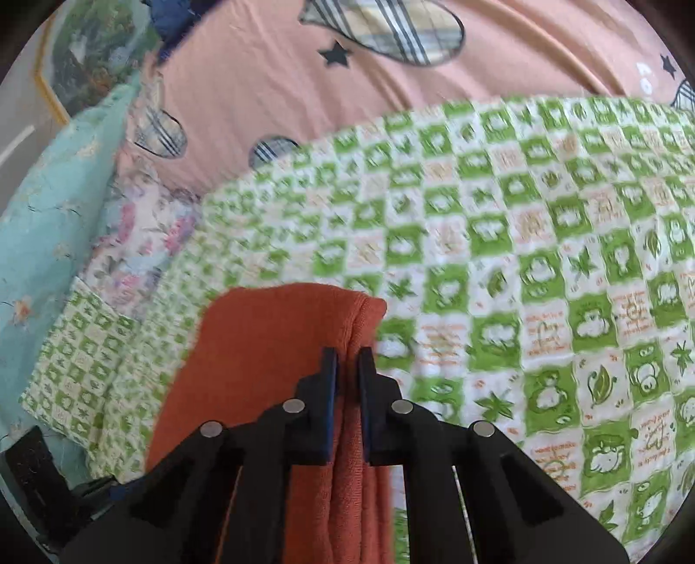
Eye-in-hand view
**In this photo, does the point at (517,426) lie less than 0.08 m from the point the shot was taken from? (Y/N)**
N

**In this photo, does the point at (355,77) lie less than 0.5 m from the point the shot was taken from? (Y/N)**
Y

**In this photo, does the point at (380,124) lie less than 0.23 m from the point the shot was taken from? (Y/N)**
N

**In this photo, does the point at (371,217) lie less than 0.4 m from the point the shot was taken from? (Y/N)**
Y

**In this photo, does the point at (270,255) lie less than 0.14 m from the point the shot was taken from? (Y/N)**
N

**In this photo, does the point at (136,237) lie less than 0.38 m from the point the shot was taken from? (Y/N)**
N

